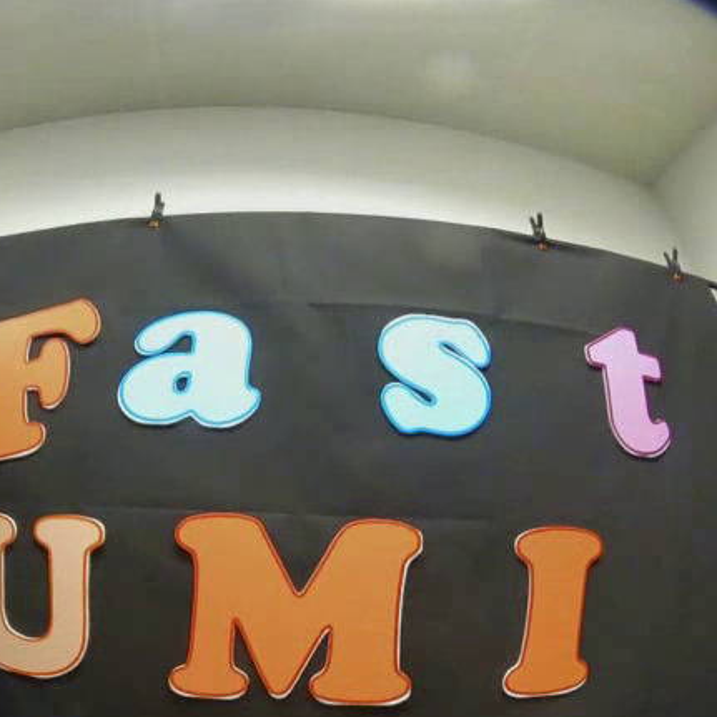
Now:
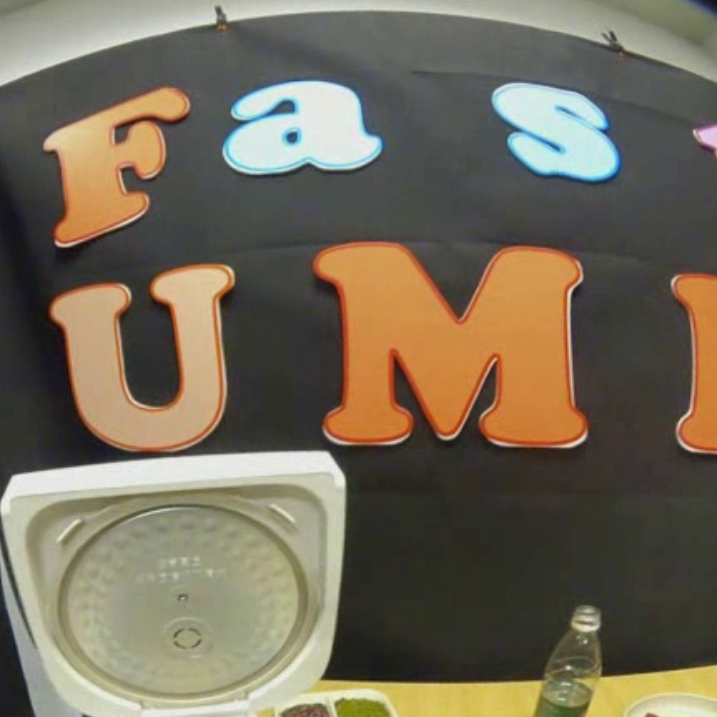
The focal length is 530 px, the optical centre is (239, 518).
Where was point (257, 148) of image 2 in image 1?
[148, 392]
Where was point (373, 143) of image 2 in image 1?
[252, 398]
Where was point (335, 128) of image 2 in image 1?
[222, 377]
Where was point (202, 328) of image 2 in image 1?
[72, 576]
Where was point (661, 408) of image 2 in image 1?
[488, 661]
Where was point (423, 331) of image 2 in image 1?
[264, 602]
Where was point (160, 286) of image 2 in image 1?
[41, 529]
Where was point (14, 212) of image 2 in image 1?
out of view
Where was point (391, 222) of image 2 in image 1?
[253, 488]
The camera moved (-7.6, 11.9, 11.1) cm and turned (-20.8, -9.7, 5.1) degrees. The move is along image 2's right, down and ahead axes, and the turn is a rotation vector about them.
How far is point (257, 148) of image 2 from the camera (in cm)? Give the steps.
In image 1: (148, 392)
Lens distortion: too large to triangulate
Depth by eye ~ 60.2 cm
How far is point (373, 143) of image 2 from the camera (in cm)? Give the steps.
In image 1: (252, 398)
Lens distortion: too large to triangulate
Depth by eye ~ 54.6 cm
